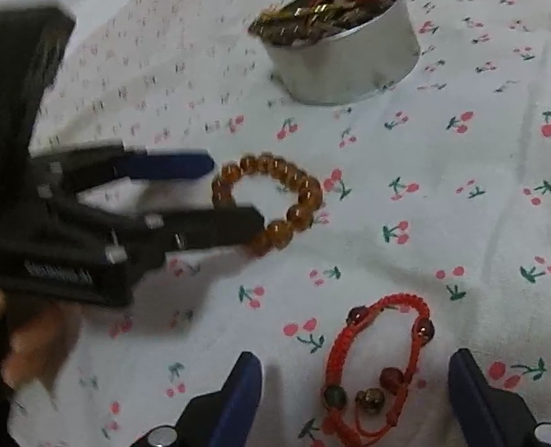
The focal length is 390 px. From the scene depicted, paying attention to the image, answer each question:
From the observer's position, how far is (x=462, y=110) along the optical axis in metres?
0.170

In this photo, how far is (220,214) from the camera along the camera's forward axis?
0.529ft

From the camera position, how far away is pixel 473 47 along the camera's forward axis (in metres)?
0.199

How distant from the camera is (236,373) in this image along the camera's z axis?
0.106 m

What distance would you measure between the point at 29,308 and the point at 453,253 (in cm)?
20.4

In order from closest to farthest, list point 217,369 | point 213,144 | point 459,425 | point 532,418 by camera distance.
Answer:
point 532,418 → point 459,425 → point 217,369 → point 213,144

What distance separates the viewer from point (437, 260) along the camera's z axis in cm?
13.5

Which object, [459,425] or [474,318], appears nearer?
[459,425]

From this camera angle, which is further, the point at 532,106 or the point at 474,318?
the point at 532,106

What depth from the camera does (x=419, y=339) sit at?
0.118m

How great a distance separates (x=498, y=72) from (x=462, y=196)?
3.39 inches

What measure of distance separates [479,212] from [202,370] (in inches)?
4.87

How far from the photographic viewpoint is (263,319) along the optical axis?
0.154m

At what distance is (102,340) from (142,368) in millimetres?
38

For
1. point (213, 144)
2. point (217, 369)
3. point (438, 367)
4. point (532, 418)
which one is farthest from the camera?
point (213, 144)

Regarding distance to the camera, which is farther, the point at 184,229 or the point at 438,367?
the point at 184,229

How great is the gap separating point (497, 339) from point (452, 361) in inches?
0.85

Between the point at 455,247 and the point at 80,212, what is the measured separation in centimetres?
14.5

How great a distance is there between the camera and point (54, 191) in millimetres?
157

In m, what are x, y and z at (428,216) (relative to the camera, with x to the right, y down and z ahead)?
(0.061, -0.003, 0.149)

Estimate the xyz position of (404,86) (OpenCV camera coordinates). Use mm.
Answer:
(71, -82, 211)

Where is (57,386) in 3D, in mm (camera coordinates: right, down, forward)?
(-135, 89, 192)

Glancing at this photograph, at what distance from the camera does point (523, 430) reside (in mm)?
63
